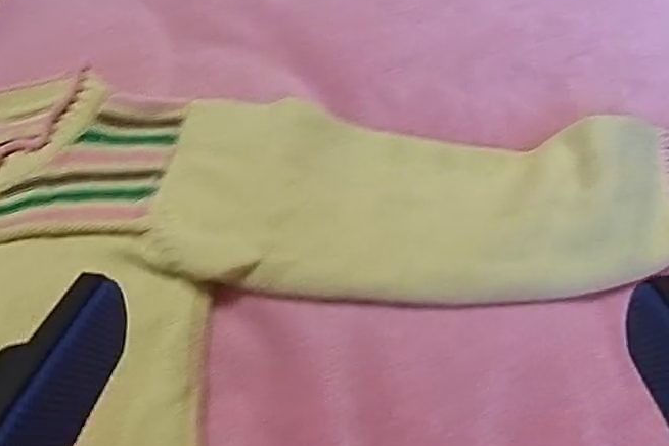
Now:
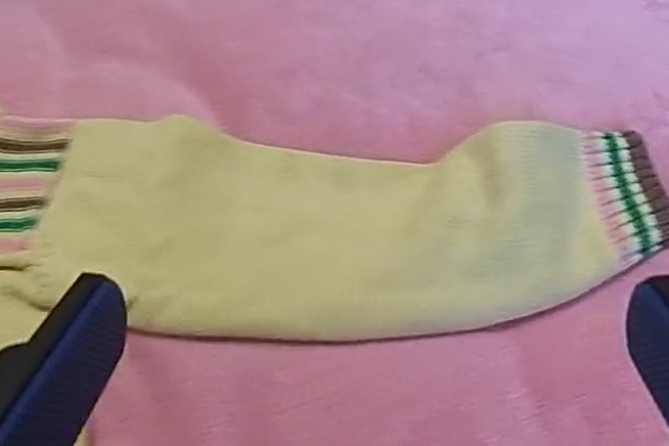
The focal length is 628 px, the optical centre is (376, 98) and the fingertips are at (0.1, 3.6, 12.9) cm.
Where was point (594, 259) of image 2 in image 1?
out of view
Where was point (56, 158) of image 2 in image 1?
[171, 133]
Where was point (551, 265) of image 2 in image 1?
[635, 243]
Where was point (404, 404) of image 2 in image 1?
[505, 361]
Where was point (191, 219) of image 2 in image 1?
[308, 192]
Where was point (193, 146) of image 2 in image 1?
[308, 128]
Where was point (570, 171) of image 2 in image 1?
[651, 162]
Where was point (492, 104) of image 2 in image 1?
[581, 102]
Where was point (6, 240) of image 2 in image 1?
[120, 208]
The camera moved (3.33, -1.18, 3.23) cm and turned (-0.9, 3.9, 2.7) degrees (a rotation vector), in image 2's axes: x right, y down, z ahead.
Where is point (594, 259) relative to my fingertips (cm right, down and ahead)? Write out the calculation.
Match in image 1: out of view, so can't triangulate
Estimated depth ≈ 26.3 cm
Right of the camera ≈ 9.8 cm
Down from the camera ≈ 7.2 cm
Offset = (right, down, depth) - fingertips = (9.8, 7.2, 26.3) - (0.1, 3.6, 12.9) = (9.7, 3.6, 13.4) cm
Between the fingers? no
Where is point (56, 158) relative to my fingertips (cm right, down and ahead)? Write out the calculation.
Match in image 1: (171, 133)
Lens distortion: too large to triangulate
Estimated depth ≈ 31.7 cm
Right of the camera ≈ -17.9 cm
Down from the camera ≈ 3.3 cm
Offset = (right, down, depth) - fingertips = (-17.9, 3.3, 31.7) - (0.1, 3.6, 12.9) = (-18.0, -0.3, 18.8) cm
Between the fingers? no
